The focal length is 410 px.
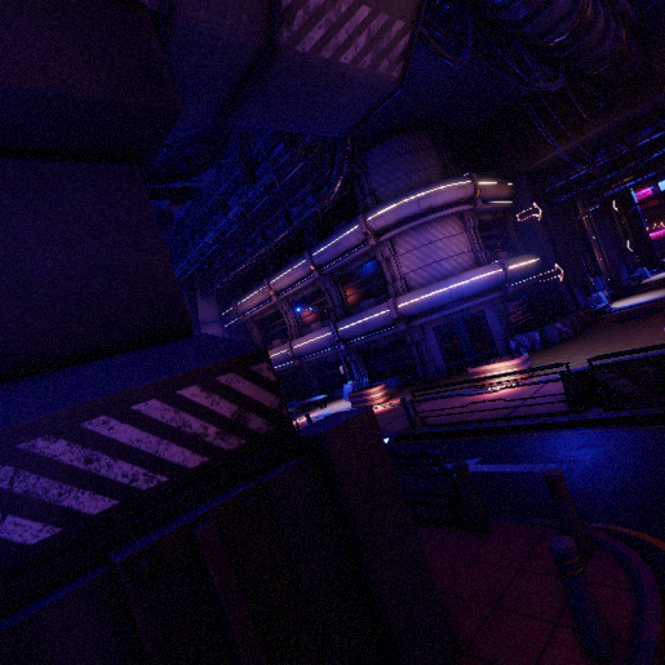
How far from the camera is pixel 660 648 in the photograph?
3.57m

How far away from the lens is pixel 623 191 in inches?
1246

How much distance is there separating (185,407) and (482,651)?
3.85 meters

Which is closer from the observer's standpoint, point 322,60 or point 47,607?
point 47,607

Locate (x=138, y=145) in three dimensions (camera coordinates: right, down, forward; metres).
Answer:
(-1.97, -1.91, 4.29)

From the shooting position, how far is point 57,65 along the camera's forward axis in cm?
369

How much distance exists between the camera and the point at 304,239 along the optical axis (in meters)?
26.9

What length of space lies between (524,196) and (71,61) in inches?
983

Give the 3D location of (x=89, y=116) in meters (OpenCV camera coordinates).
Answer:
(-2.23, -1.98, 3.88)

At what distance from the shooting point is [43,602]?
8.29ft

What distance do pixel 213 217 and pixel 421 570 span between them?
17585 millimetres

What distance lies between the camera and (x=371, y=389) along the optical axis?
20.0m

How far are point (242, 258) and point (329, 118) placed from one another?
63.8 ft

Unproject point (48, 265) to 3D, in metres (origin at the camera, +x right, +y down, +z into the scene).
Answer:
(-2.45, -0.58, 3.62)

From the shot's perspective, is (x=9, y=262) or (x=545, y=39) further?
(x=545, y=39)

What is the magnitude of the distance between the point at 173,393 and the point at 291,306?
25.6 meters

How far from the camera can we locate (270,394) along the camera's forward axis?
13.7 feet

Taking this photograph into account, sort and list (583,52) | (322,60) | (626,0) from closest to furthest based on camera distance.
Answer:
(322,60) → (583,52) → (626,0)

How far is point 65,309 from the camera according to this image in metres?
3.61

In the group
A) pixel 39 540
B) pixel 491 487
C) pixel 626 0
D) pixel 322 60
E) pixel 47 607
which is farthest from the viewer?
pixel 626 0

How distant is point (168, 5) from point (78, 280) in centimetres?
316

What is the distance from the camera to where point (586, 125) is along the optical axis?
68.3 ft

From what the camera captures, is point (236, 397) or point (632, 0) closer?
point (236, 397)
